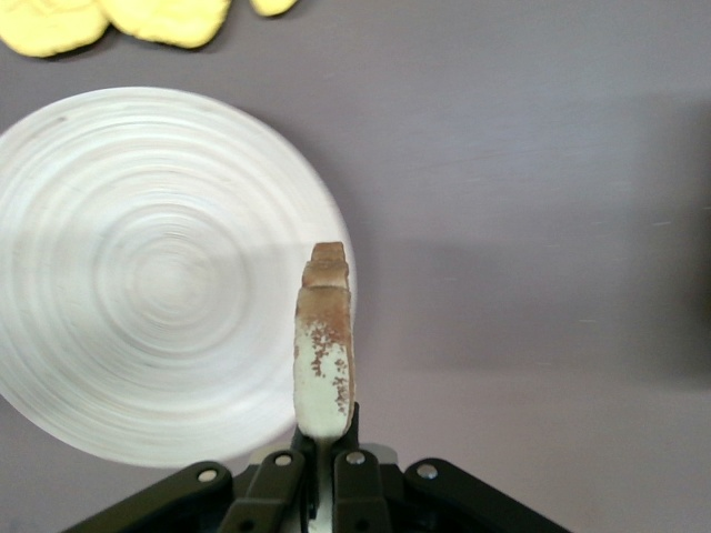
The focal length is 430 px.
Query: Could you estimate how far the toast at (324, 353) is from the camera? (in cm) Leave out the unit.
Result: 13.5
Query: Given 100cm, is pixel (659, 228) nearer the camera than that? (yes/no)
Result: yes
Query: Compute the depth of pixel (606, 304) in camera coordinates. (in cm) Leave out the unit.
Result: 39.5
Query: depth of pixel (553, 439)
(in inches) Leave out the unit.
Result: 16.5
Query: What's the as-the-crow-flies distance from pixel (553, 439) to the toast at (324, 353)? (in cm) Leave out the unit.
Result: 37.6
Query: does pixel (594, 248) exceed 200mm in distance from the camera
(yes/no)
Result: yes
